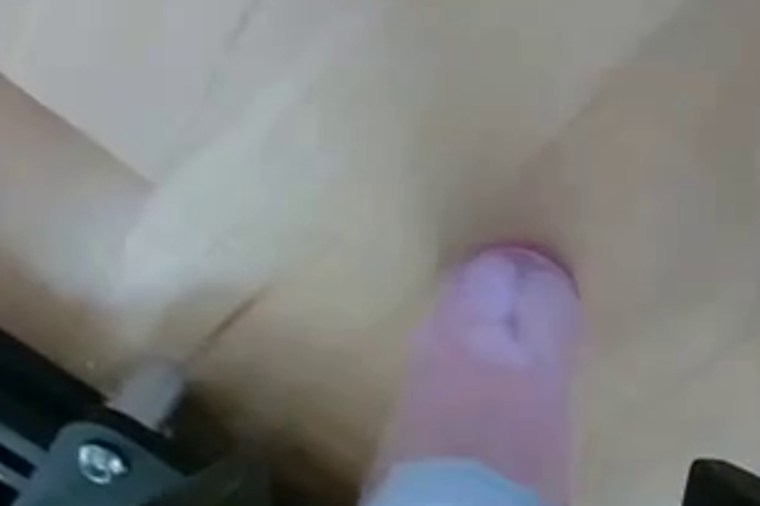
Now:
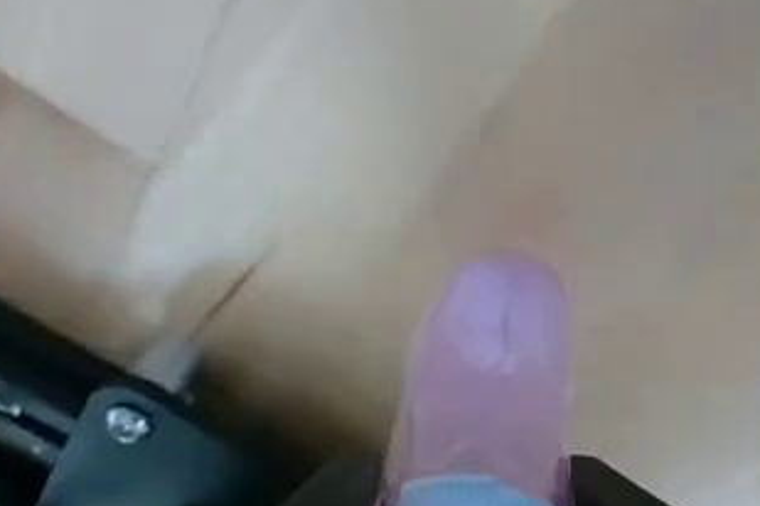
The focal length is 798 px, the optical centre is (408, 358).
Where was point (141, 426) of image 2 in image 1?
[115, 465]
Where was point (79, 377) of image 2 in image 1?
[53, 396]
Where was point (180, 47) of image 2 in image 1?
[190, 54]
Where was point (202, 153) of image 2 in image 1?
[206, 172]
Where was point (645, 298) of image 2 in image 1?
[684, 367]
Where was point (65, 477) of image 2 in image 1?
out of view
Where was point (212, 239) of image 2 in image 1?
[209, 265]
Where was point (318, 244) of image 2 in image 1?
[327, 280]
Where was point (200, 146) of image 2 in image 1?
[203, 163]
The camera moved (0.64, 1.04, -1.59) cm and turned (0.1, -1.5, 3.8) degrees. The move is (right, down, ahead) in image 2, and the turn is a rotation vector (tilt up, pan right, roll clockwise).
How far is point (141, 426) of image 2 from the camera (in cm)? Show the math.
Match in image 1: (115, 465)
Lens distortion: small
Without the rotation = (115, 465) rotated by (-0.1, 1.5, -3.8) degrees = (146, 484)
Parallax in y = 484 - 426 = 58 px
Pixels from centre = 484 - 358 = 126 px
Depth = (focal length × move down - pixels from centre × move ahead) / parallax = (798 × 1.04 - 126 × (-1.59)) / 58 = (829.92 - (-200.34)) / 58 = 1030.26 / 58 = 17.8 cm
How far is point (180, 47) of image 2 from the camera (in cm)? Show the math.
Match in image 1: (190, 54)
Lens distortion: small
Without the rotation = (190, 54) rotated by (-0.1, 1.5, -3.8) degrees = (193, 72)
Parallax in y = 72 - 47 = 25 px
Pixels from centre = 72 - 358 = -286 px
Depth = (focal length × move down - pixels from centre × move ahead) / parallax = (798 × 1.04 - (-286) × (-1.59)) / 25 = (829.92 - 454.74) / 25 = 375.18 / 25 = 15.0 cm
